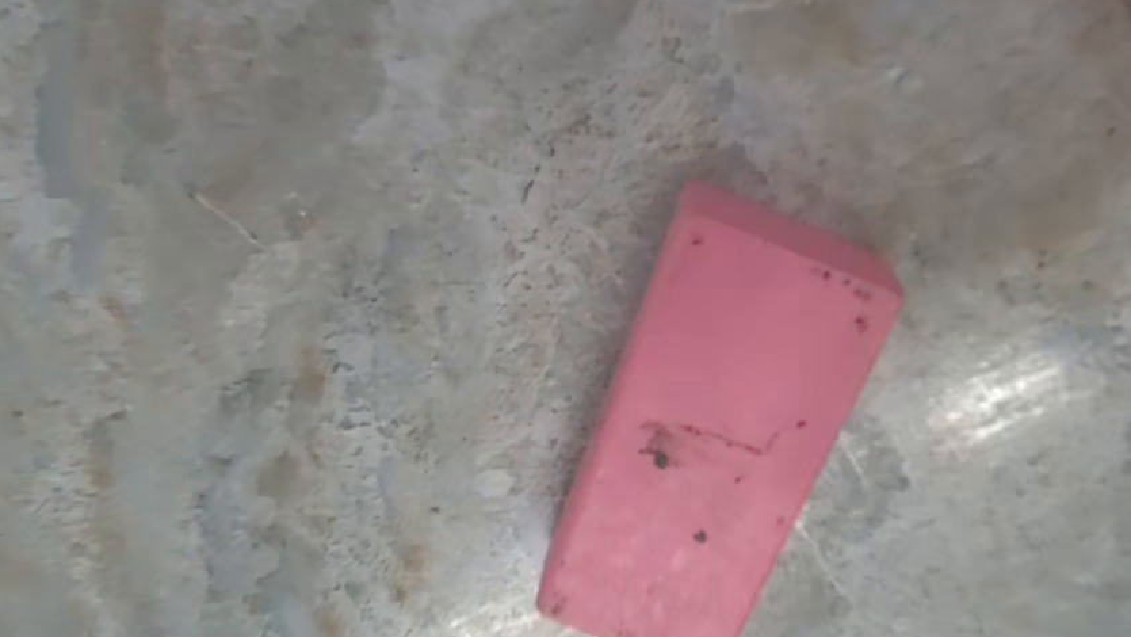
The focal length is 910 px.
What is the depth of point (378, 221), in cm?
13.2
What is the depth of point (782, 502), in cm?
12.6
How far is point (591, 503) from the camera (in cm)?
13.0
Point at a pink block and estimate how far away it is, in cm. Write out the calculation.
Pixel: (772, 306)
Edges: (610, 394), (817, 477)
Apparent size = sqrt((817 - 610)^2 + (477 - 394)^2) = 223 px
Actual size: about 3.0 cm
Distance from the camera = focal length * actual size / apparent size = 910 * 3.0 / 223 = 12.2 cm
